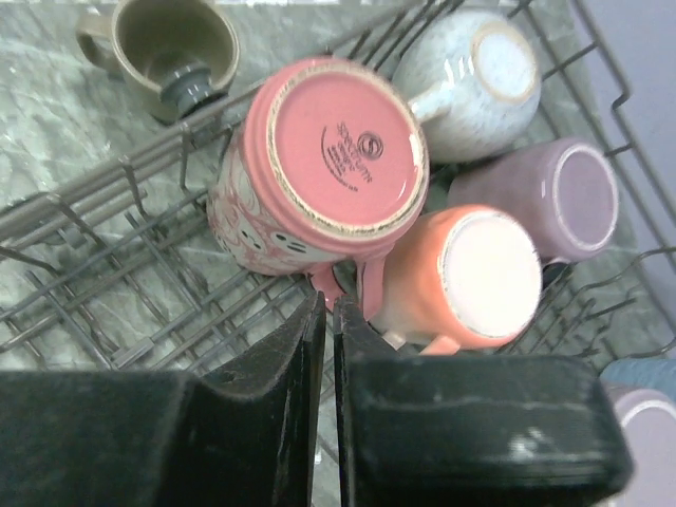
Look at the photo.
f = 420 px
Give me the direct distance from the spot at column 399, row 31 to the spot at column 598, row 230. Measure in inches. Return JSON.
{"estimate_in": 9}
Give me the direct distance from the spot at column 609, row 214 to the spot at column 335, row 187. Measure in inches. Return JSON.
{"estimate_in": 8}
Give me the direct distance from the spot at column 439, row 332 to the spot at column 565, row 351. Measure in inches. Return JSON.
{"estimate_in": 8}
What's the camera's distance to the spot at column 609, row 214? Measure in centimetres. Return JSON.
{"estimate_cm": 28}
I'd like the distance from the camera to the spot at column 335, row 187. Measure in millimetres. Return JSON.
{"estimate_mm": 169}
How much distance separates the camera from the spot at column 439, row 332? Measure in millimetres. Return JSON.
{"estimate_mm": 227}
